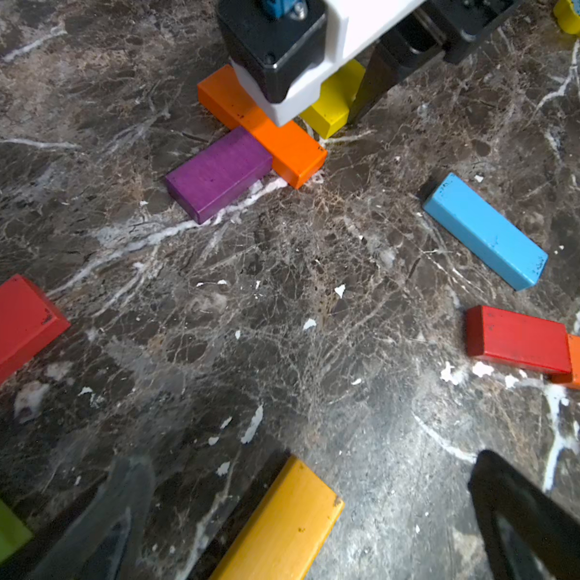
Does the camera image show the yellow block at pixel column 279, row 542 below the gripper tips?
yes
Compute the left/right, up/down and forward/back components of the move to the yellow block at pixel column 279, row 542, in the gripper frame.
left: 11 mm, down: 68 mm, forward: 15 mm
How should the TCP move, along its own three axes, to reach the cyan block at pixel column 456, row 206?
right: 103 mm, up: 31 mm, forward: 155 mm
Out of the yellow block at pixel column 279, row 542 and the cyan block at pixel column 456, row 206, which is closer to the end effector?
the yellow block
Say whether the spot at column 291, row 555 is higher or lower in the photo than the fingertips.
lower
